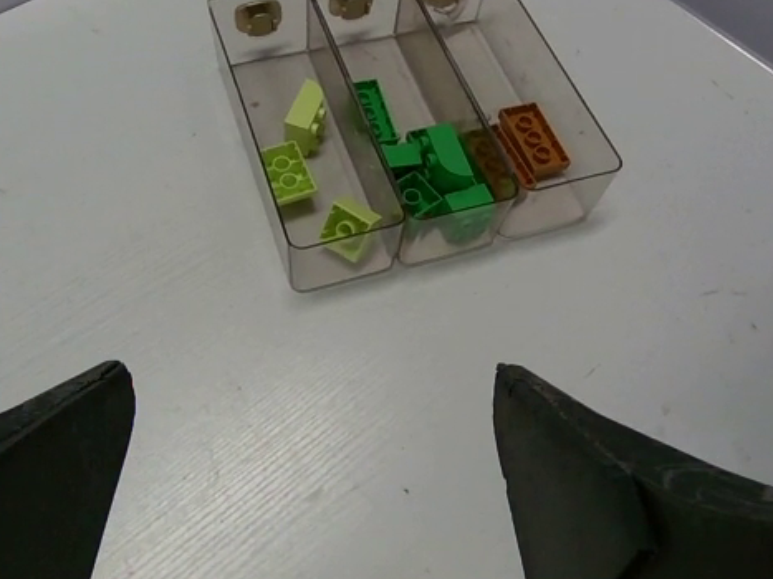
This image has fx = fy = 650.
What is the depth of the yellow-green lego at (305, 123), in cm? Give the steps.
Real span ≈ 5.6 cm
Opposite edges: (305, 80), (305, 154)
Apparent span = 154 - 80 = 74 px
Distance = focal length · real span / apparent span = 650 · 5.6 / 74 = 49.2 cm
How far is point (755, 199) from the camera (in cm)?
50.5
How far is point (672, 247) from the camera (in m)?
0.482
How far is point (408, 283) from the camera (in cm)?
45.9
